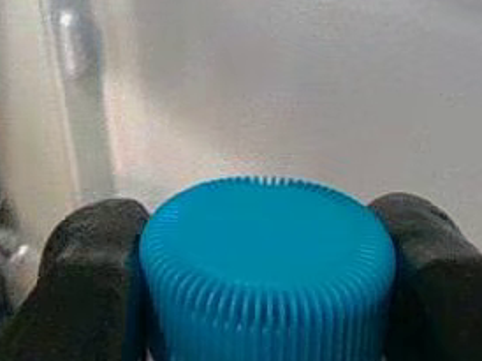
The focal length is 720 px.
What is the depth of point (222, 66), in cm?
28.5
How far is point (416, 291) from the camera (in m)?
0.073
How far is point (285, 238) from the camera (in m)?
0.080
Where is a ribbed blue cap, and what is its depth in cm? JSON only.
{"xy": [270, 272], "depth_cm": 7.4}
